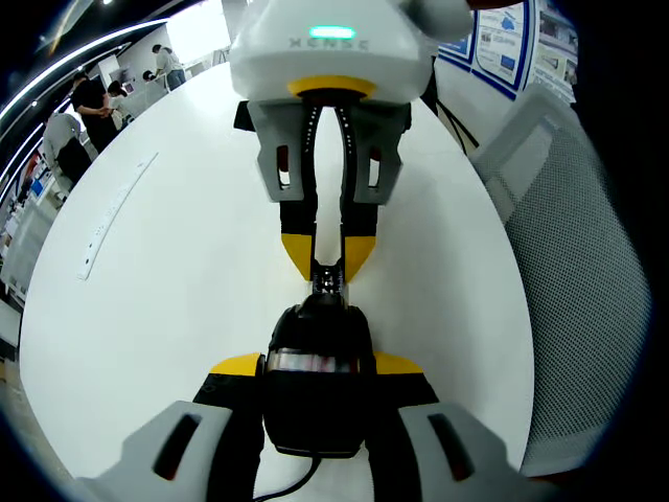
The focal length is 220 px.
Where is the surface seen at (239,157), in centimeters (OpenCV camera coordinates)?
(-12.0, -13.7, 27.2)

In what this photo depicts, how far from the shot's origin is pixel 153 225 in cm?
22.0

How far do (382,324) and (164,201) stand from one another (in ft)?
1.006

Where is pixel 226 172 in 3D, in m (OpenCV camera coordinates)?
(-0.131, -0.110, 0.257)

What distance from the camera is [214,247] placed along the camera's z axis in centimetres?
19.6

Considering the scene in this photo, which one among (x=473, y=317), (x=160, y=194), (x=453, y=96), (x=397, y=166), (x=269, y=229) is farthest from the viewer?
(x=453, y=96)

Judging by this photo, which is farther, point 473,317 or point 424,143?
point 424,143

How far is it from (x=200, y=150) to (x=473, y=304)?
16.96 inches

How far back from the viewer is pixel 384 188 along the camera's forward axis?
0.125m

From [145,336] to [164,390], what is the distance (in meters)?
0.057

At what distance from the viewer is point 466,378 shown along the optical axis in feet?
0.417

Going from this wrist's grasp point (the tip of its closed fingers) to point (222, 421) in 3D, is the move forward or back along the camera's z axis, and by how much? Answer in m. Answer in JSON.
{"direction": "back", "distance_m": 0.070}

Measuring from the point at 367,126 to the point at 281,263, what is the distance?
0.127m

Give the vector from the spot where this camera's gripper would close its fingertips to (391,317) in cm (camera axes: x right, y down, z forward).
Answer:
(4.7, -1.1, 4.3)

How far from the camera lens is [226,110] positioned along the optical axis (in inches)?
15.39

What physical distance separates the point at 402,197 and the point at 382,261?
8.4 centimetres

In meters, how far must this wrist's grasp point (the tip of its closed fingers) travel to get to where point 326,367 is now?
0.046

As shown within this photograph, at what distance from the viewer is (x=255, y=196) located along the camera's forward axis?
0.749 feet

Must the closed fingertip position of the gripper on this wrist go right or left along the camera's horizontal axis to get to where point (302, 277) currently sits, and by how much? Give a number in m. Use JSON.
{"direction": "left", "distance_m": 0.022}

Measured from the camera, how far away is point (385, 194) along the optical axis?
0.127 m

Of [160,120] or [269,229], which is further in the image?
[160,120]

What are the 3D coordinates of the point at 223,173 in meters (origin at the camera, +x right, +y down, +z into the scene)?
(-0.136, -0.108, 0.256)

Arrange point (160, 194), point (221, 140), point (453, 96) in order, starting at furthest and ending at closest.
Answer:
1. point (453, 96)
2. point (221, 140)
3. point (160, 194)

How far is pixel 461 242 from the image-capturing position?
189mm

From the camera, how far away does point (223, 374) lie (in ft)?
0.246

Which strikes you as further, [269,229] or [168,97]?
[168,97]

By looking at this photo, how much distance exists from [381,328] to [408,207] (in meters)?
0.126
